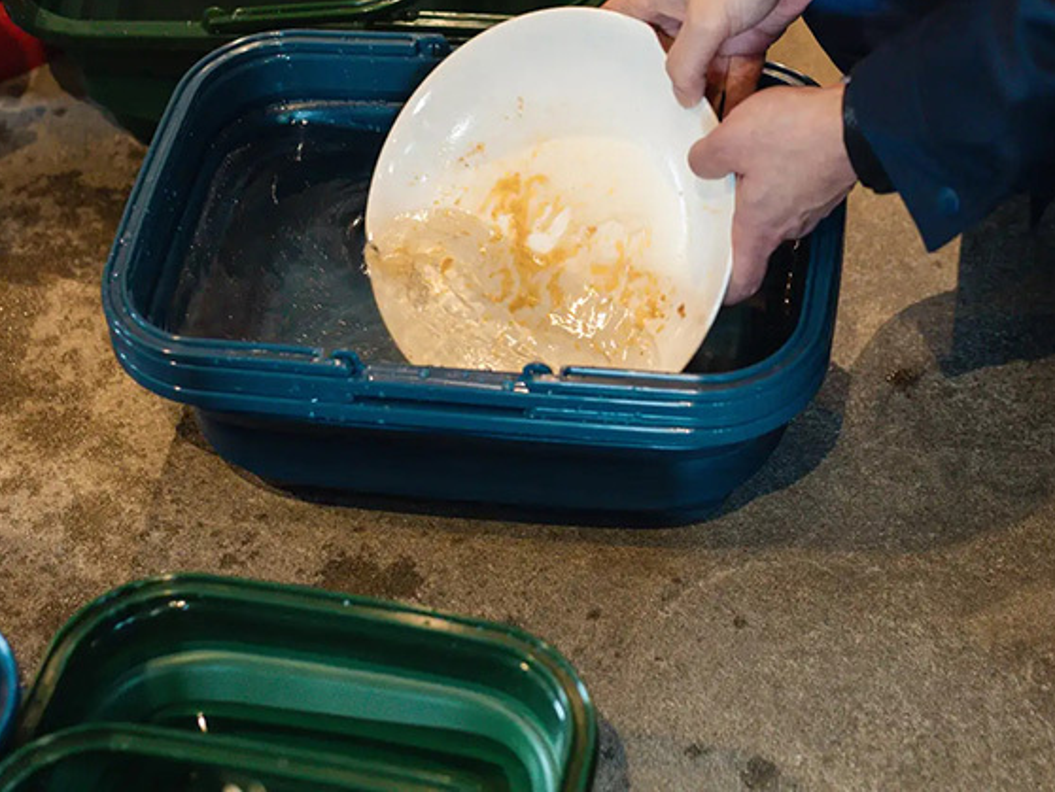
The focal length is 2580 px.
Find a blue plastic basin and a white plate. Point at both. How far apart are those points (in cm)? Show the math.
Blue plastic basin: pixel (320, 339), depth ≈ 152.5 cm
White plate: pixel (581, 163), depth ≈ 154.9 cm
Difference across the image ≈ 18.5 cm
Depth difference = 154.9 - 152.5 = 2.4 cm
Distance = √(difference across the image² + depth difference²) = √(18.5² + 2.4²) = 18.7 cm
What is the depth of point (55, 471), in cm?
154.2
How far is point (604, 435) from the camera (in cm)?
139.8
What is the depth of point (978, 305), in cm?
164.5
